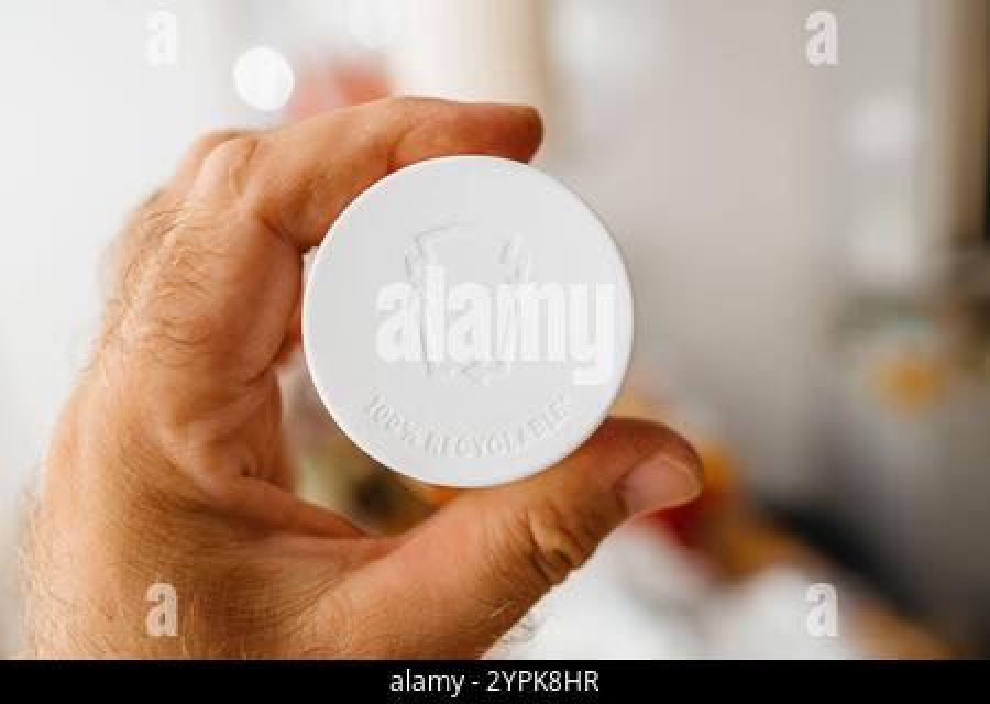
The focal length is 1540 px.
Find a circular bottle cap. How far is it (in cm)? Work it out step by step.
Pixel: (467, 320)
Edge pixels: (388, 465), (551, 179)
Span in pixels = √((551 − 388)² + (465 − 179)²) = 329 px
Real span ≈ 6.3 cm
Depth = focal length × real span / span in pixels = 1540 × 6.3 / 329 = 29.5 cm
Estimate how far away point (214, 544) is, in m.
0.324
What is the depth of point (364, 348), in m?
0.295
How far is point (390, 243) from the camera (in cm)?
29.5
